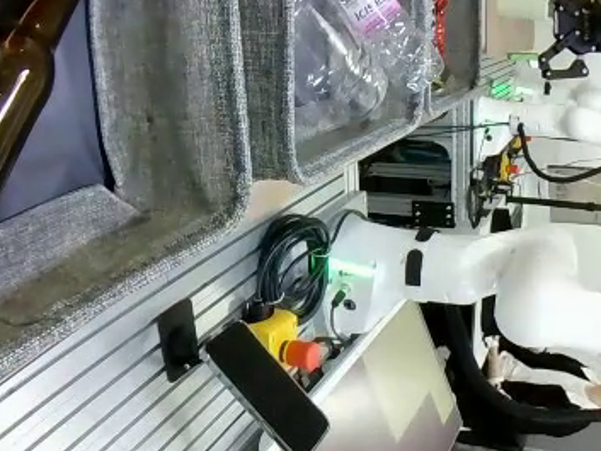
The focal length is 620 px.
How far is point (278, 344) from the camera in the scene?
0.775 meters

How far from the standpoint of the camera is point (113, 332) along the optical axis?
584 mm

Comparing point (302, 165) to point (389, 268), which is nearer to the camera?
point (302, 165)

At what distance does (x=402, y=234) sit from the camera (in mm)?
955

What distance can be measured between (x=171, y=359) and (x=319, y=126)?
0.995ft

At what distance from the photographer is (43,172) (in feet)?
1.058

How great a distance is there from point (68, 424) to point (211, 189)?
1.029 feet

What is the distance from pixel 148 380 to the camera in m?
0.639

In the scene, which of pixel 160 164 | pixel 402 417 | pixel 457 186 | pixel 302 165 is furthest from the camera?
pixel 457 186

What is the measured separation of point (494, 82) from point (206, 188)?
1960mm

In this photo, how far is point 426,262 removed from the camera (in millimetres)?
908

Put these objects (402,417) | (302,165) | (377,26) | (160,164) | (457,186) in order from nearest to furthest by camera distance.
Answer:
1. (160,164)
2. (302,165)
3. (377,26)
4. (402,417)
5. (457,186)

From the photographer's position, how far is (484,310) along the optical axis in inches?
80.15

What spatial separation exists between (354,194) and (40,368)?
69.3 centimetres

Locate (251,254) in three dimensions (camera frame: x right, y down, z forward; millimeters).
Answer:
(-65, 37, 807)

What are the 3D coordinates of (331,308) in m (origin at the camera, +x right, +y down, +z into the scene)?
(0.048, 0.130, 0.960)

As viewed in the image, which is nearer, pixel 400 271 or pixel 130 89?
pixel 130 89

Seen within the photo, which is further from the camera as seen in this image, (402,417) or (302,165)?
(402,417)

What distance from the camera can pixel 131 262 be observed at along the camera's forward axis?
317mm

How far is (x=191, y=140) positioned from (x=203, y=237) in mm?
63

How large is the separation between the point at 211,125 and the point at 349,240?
63.0cm

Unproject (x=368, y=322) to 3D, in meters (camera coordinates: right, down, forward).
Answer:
(0.110, 0.157, 0.989)

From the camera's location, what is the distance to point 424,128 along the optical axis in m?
1.964
